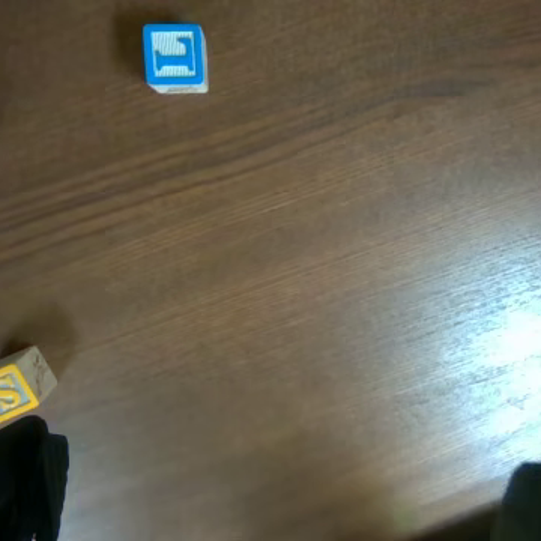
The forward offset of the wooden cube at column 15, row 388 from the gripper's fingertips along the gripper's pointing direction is 16.2 centimeters.
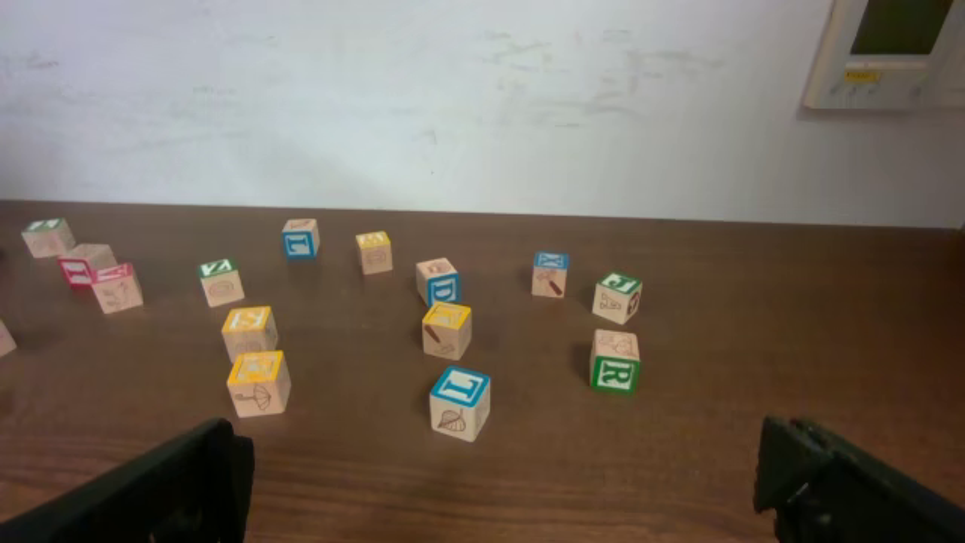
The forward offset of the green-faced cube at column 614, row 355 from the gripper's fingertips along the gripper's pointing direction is 21.4 centimeters.
